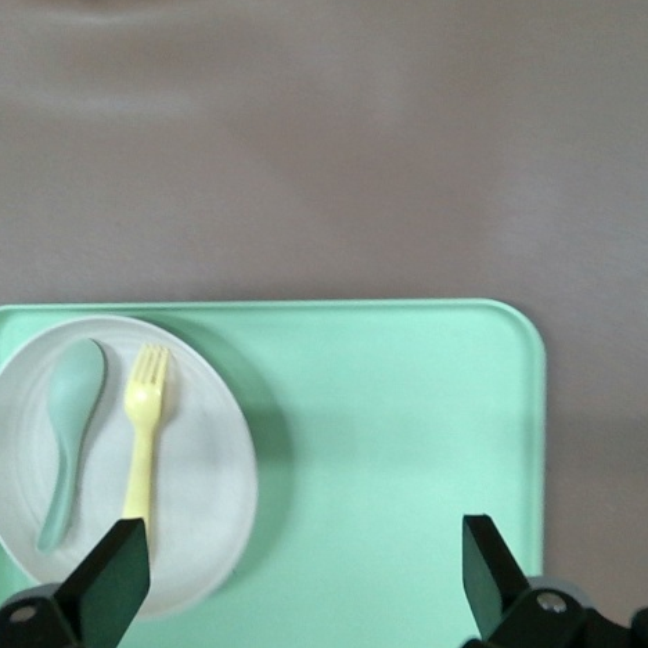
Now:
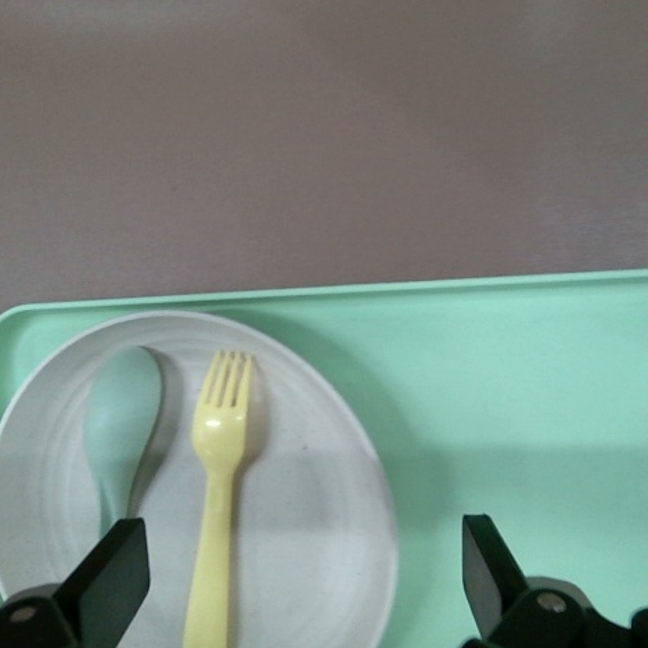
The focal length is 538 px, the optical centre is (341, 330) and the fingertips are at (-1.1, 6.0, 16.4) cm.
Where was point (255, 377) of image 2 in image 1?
[170, 363]
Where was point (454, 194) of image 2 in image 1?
[312, 240]
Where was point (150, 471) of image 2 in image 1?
[95, 428]
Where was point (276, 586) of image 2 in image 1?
[181, 510]
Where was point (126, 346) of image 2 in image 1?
[80, 338]
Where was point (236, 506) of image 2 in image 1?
[155, 454]
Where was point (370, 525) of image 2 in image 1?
[242, 468]
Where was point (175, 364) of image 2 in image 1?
[114, 352]
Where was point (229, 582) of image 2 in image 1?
[150, 507]
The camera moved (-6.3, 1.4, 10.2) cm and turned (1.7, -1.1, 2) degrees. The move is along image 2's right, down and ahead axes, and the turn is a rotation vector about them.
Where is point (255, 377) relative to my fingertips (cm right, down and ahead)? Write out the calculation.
In image 1: (170, 363)
Lens distortion: small
Without the rotation = (170, 363) rotated by (-1.7, 1.1, -2) degrees = (182, 385)
Parallax in x = 182 - 255 = -73 px
Pixels from centre = 182 - 341 = -159 px
Depth = (focal length * move right - pixels from centre * move ahead) / parallax = (538 * (-6.3) - (-159) * 10.2) / (-73) = (-3389.4 - (-1621.8)) / (-73) = -1767.6 / (-73) = 24.2 cm
Right of the camera = (x - centre x) * depth / focal length = (255 - 341) * 24.2 / 538 = -3.9 cm
Down from the camera = (y - centre y) * depth / focal length = (377 - 330) * 24.2 / 538 = 2.1 cm
From the fingertips = (right, down, depth) - fingertips = (-3.9, 2.1, 24.2) - (-1.1, 6.0, 16.4) = (-2.8, -3.9, 7.8) cm
Between the fingers? no
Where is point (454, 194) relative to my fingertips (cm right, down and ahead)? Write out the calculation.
In image 1: (312, 240)
Lens distortion: small
Without the rotation = (312, 240) rotated by (-1.7, 1.1, -2) degrees = (320, 257)
Parallax in x = 320 - 454 = -134 px
Pixels from centre = 320 - 341 = -21 px
Depth = (focal length * move right - pixels from centre * move ahead) / parallax = (538 * (-6.3) - (-21) * 10.2) / (-134) = (-3389.4 - (-214.2)) / (-134) = -3175.2 / (-134) = 23.7 cm
Right of the camera = (x - centre x) * depth / focal length = (454 - 341) * 23.7 / 538 = 5.0 cm
Down from the camera = (y - centre y) * depth / focal length = (194 - 330) * 23.7 / 538 = -6.0 cm
From the fingertips = (right, down, depth) - fingertips = (5.0, -6.0, 23.7) - (-1.1, 6.0, 16.4) = (6.1, -12.0, 7.3) cm
Between the fingers? no
